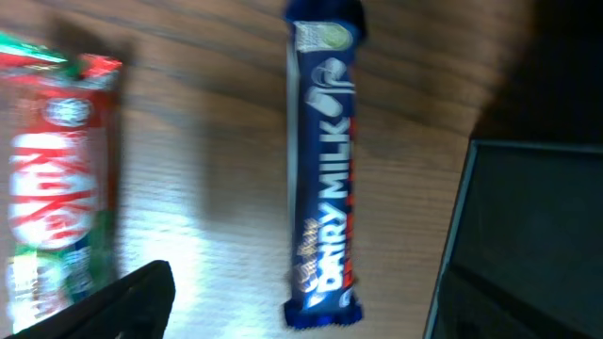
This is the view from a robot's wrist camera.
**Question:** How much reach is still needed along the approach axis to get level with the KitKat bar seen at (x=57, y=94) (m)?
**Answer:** 0.031m

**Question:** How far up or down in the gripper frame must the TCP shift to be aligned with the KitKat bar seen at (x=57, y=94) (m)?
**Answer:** up by 0.050m

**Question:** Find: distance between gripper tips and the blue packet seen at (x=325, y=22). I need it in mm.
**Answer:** 90mm

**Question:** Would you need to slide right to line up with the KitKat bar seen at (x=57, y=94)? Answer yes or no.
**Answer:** no

